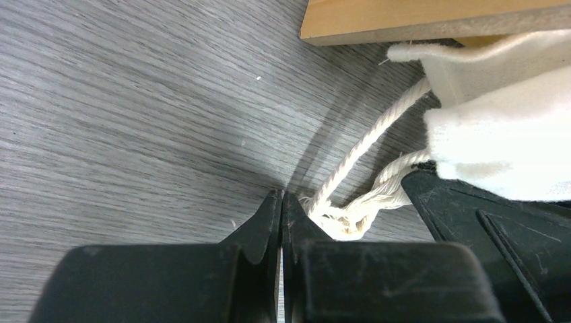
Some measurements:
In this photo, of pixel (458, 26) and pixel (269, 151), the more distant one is pixel (269, 151).
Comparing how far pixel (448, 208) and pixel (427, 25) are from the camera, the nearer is pixel (427, 25).
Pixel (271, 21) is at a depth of 12 cm.
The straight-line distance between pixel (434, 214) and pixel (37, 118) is 17 cm.
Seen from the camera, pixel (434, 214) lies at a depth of 14 cm.
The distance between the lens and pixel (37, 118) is 10 cm.
